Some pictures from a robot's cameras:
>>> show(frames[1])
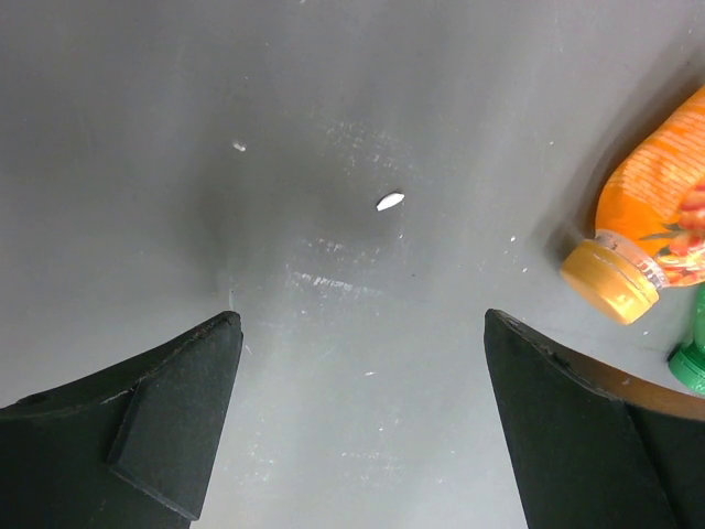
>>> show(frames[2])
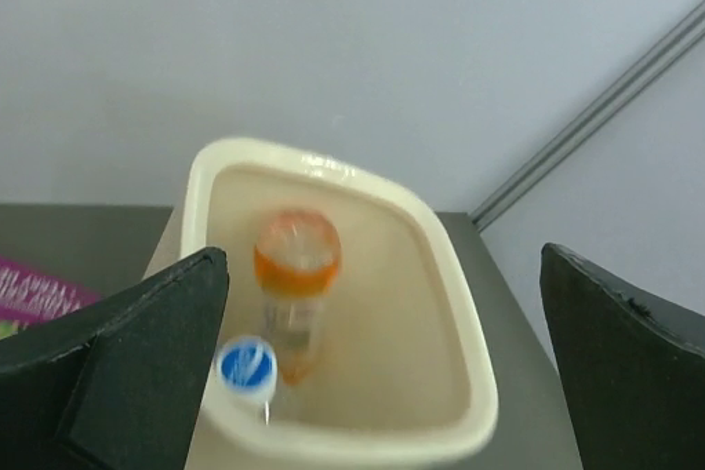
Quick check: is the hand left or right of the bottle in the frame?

right

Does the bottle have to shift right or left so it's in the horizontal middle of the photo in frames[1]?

left

